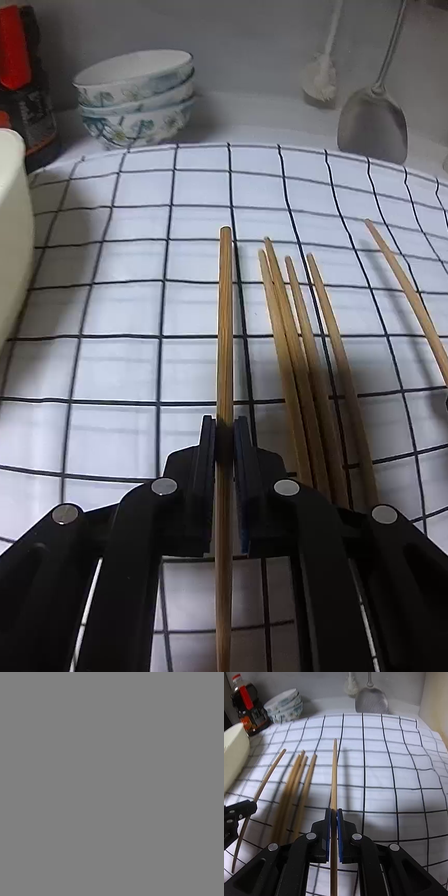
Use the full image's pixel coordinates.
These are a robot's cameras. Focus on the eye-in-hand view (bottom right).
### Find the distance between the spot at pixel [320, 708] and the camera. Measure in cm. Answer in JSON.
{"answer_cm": 36.7}

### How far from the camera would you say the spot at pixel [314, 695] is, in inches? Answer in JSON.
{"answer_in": 13.0}

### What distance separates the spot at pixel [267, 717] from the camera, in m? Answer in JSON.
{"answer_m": 0.353}

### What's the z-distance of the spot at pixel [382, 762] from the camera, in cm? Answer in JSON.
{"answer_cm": 19.8}

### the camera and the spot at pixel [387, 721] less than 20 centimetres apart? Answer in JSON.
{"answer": false}

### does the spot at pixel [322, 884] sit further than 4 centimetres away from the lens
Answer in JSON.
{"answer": true}

